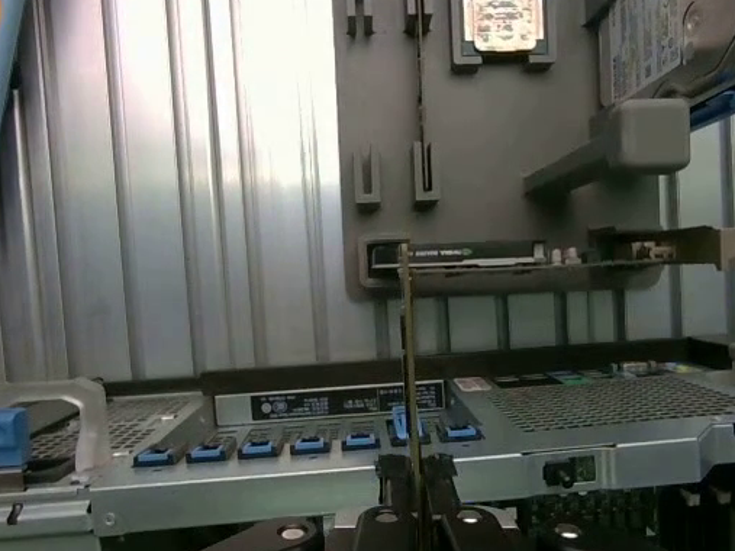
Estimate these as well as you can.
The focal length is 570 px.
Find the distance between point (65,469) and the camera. Close to 22.1 centimetres.
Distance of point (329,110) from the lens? The camera is 37.0 centimetres from point (329,110).
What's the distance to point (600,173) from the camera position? Roughly 27.0 centimetres.
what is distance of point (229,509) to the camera 20.1 centimetres or so.
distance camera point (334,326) Looks like 37.1 centimetres.
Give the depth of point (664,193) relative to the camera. Point (664,193) sits about 37.6 centimetres away.
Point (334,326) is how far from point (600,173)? 18.6 centimetres or so.
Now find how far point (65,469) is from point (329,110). Best guess: 25.2 centimetres.
